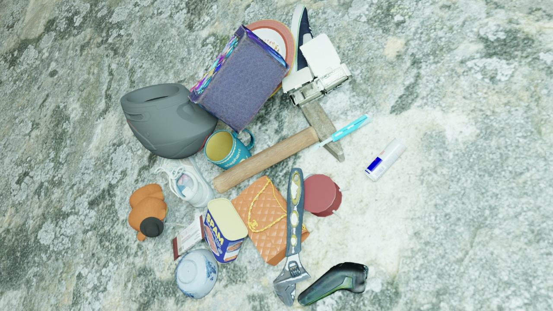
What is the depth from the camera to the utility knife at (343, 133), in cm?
84.0
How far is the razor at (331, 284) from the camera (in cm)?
75.1
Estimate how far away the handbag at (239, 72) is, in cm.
86.8
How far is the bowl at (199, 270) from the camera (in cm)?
91.3
